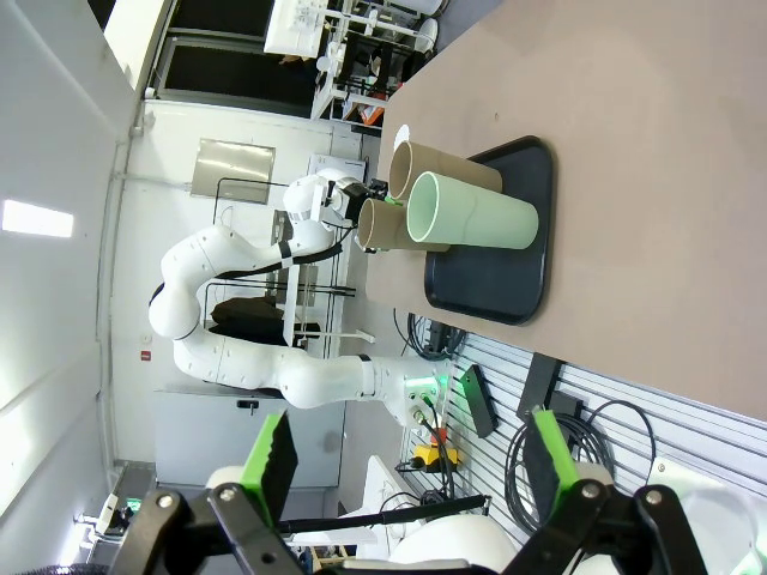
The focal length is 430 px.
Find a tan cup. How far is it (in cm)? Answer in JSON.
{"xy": [414, 158], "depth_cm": 55.5}
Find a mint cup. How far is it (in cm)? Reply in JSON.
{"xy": [451, 210], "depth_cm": 48.1}
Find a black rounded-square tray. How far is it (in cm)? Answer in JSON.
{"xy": [496, 284], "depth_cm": 62.6}
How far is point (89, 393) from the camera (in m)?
3.285
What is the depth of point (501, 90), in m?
0.632
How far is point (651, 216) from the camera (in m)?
0.372
